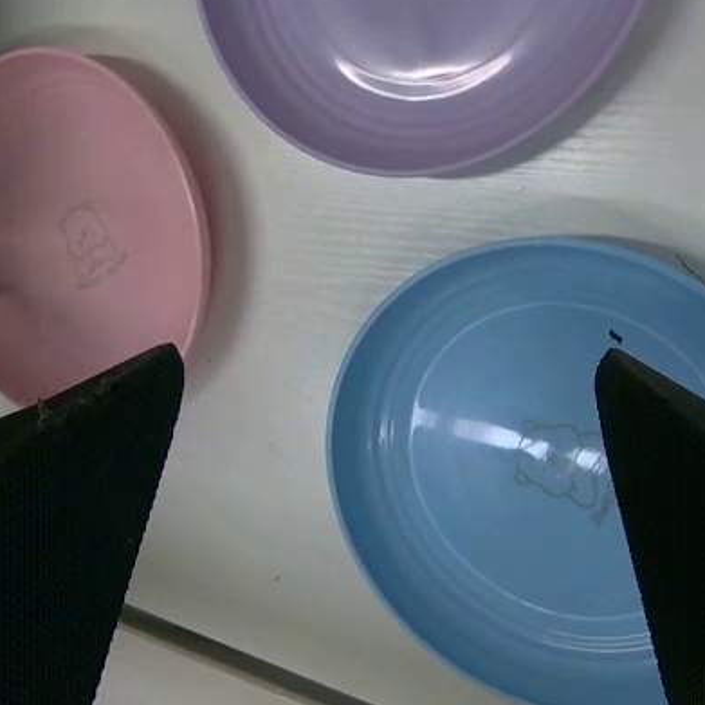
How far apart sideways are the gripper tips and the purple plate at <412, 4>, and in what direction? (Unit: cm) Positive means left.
-0.3
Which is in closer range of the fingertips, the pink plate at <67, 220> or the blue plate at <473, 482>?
blue plate
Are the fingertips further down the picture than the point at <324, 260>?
yes
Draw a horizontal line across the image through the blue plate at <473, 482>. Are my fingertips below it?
no
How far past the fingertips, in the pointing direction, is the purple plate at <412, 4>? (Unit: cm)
19.5
